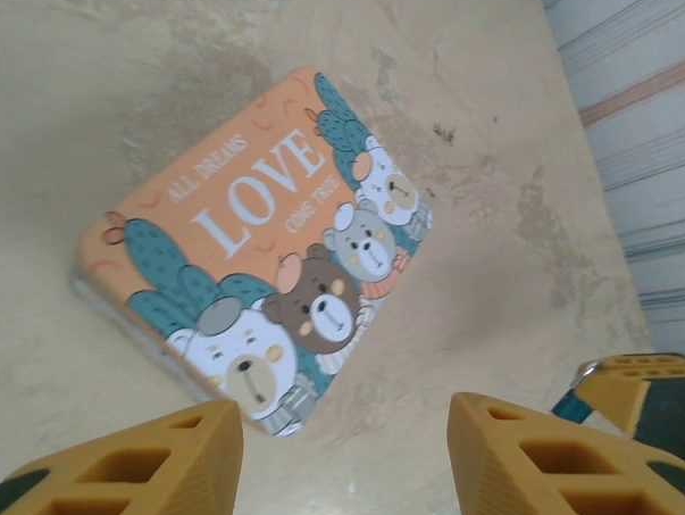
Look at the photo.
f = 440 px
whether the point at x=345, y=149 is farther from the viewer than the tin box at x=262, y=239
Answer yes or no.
yes
